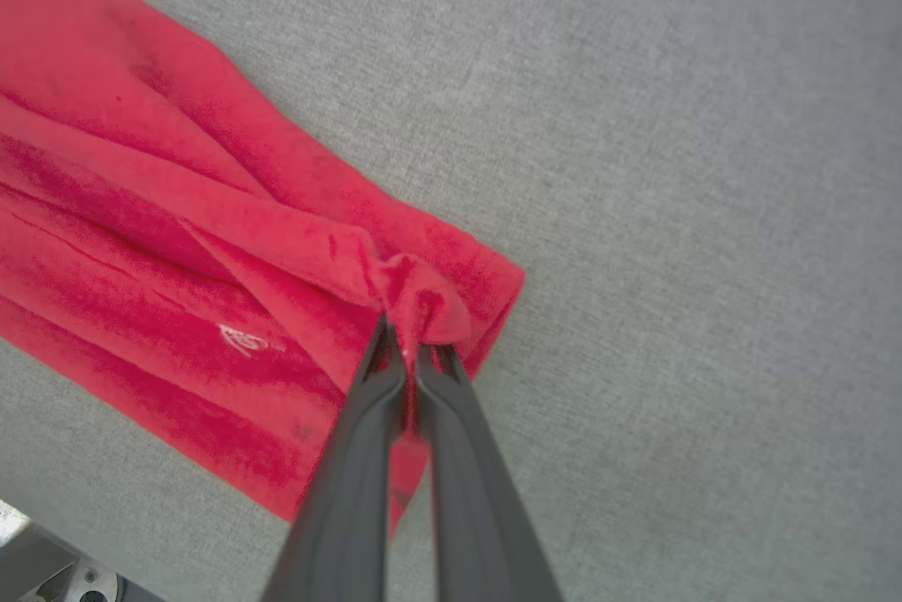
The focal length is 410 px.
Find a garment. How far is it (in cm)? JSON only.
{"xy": [122, 243], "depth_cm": 16.0}
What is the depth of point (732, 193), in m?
0.157
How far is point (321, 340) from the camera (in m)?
0.146
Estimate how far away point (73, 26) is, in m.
0.159
